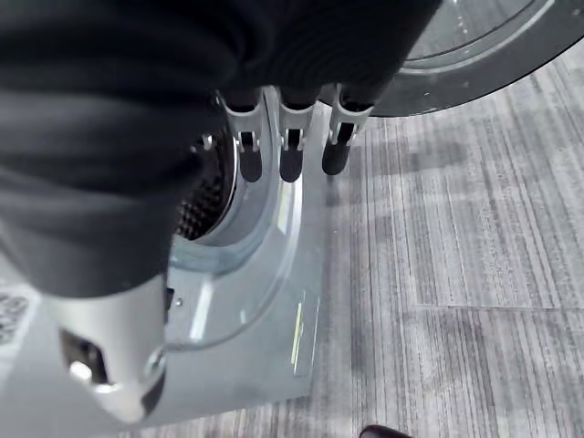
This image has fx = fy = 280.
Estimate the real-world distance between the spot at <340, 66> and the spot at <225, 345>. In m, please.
0.290 m
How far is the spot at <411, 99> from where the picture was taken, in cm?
38.4 cm
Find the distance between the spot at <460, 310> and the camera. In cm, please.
46.5 cm
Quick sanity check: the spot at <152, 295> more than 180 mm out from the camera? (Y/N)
N
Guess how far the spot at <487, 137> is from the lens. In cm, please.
55.5 cm
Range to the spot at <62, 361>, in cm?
15.8 cm
